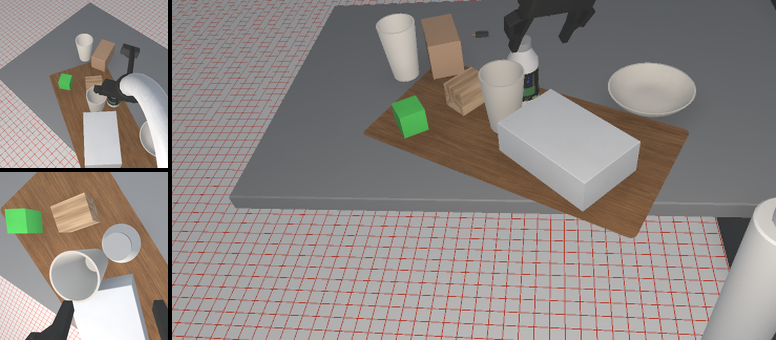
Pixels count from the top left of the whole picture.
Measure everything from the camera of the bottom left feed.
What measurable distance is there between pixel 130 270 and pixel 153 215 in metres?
0.107

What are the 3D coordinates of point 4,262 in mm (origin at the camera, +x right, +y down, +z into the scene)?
(-181, 15, 364)

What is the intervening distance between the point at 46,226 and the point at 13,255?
0.110 m

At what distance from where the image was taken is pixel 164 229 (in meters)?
0.223

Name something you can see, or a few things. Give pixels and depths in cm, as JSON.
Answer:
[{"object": "bottle", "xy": [121, 243], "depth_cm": 14.1}, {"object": "block", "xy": [75, 213], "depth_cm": 22.9}, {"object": "cup", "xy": [78, 274], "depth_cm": 25.1}, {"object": "box", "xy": [112, 312], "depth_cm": 22.3}]

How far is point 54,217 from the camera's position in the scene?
0.800 feet

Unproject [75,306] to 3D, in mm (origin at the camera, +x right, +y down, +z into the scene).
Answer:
(-13, 87, 246)

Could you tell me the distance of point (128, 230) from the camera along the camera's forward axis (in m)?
0.160

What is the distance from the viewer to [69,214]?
233mm

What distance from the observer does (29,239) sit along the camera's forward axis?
1.072ft

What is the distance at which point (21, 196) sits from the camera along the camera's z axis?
12.39 inches

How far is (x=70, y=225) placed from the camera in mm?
236

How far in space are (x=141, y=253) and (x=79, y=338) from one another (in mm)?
1049

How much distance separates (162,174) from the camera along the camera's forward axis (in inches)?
8.31

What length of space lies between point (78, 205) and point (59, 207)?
0.110 ft
